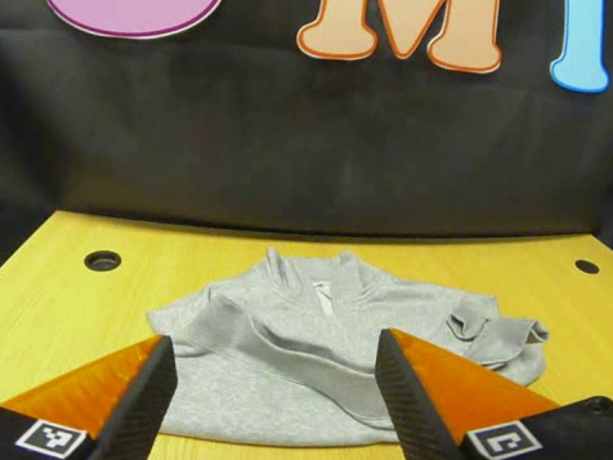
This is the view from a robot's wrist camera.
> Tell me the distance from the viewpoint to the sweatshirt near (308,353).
Roughly 15.1 in.
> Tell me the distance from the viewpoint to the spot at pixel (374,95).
Roughly 20.8 in.
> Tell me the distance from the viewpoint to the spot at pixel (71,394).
Roughly 3.9 in.
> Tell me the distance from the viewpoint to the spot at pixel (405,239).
Roughly 26.9 in.
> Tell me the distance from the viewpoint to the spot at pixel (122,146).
Roughly 20.9 in.
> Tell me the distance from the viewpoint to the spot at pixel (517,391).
Roughly 4.2 in.
